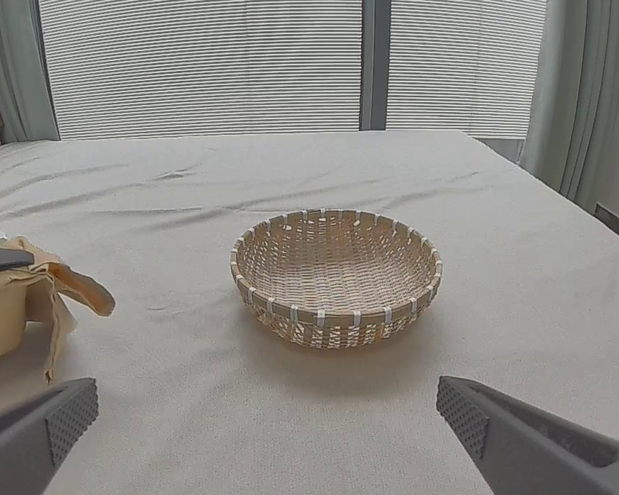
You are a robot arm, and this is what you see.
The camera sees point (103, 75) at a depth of 1.3 m.
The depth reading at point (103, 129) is 1.4 m.
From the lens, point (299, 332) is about 0.4 m away.
